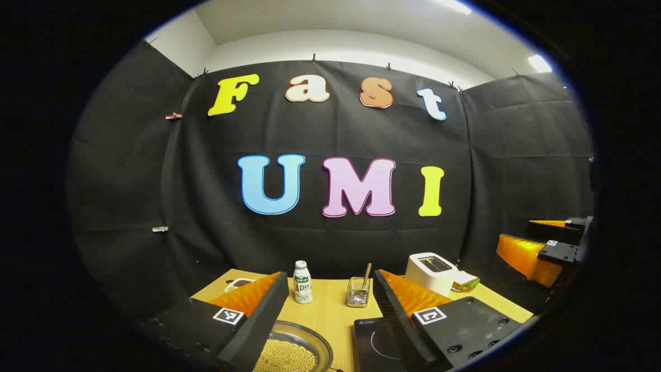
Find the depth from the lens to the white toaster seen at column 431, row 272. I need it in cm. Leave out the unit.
43.1
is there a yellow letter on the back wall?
Yes, there are yellow letters up there.
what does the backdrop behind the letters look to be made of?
Dark fabric or cloth
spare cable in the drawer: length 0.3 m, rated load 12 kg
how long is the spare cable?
0.3 m
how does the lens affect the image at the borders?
It's a fisheye view, so the edges are curved and the corners go black.
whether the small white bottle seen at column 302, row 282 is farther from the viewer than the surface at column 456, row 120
no
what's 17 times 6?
102
